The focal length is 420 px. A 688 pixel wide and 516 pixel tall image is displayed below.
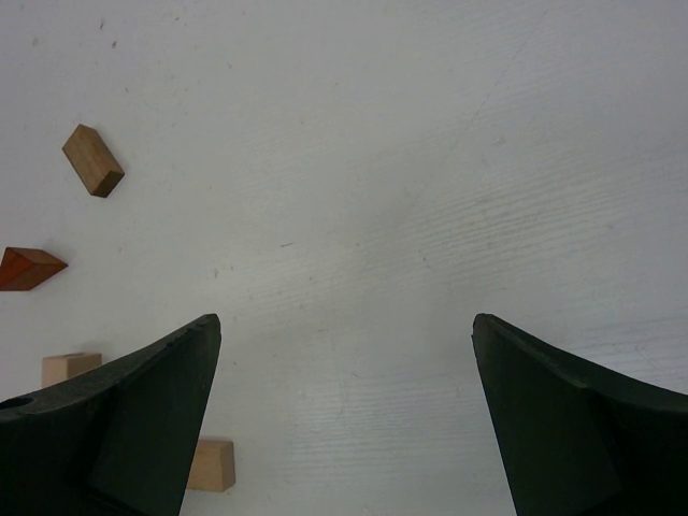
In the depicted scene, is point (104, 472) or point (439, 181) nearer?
point (104, 472)

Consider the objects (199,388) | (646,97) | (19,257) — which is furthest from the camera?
(19,257)

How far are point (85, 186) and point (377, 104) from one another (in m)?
0.27

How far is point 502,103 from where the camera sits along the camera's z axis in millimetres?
240

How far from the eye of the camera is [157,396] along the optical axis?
102 mm

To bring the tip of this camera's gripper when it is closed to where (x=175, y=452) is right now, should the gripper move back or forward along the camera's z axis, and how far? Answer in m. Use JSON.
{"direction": "back", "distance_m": 0.037}

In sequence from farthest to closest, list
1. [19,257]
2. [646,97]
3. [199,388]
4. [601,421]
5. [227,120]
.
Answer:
1. [19,257]
2. [227,120]
3. [646,97]
4. [199,388]
5. [601,421]

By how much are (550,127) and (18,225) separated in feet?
1.51

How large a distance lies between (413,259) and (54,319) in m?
0.33

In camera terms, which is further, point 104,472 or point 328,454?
point 328,454

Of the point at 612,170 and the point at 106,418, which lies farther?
the point at 612,170

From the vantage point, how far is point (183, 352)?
0.389 feet

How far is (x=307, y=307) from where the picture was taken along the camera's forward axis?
0.28 meters

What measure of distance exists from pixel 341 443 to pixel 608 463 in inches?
8.45

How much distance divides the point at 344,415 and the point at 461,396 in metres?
0.07

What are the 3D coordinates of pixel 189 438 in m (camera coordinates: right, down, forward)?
(-0.048, 0.051, 0.123)

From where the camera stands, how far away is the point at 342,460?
0.867 ft

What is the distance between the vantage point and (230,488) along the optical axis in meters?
0.29

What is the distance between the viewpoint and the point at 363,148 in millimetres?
270

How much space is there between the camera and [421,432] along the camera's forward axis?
0.809 ft

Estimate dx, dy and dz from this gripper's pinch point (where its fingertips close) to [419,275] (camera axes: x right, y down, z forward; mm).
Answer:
(41, -11, 103)

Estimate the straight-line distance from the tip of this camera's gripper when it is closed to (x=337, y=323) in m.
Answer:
0.12

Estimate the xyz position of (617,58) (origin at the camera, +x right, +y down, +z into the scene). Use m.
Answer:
(0.139, -0.108, 0.219)

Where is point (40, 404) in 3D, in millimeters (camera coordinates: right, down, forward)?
(-56, 25, 75)

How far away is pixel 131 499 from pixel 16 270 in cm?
35.4

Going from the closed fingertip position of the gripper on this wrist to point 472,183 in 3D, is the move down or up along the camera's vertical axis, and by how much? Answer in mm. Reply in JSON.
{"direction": "up", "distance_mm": 65}

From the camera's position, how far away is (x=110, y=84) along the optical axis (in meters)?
0.36
